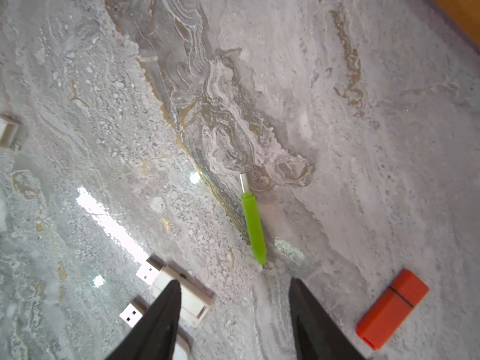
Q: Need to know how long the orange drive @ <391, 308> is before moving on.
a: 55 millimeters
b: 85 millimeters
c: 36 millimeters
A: a: 55 millimeters
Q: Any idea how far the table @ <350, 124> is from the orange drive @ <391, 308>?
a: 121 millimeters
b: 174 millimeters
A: a: 121 millimeters
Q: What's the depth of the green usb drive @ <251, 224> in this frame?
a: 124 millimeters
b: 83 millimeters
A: a: 124 millimeters
